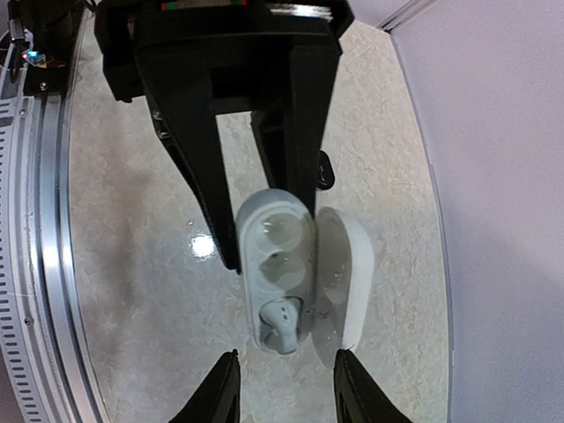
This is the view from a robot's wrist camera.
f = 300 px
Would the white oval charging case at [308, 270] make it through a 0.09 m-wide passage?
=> yes
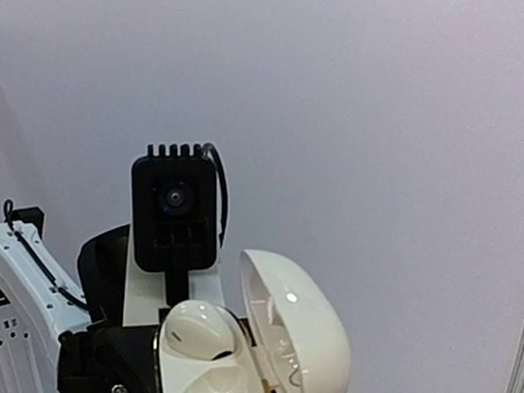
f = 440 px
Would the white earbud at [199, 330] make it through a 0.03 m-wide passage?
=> yes
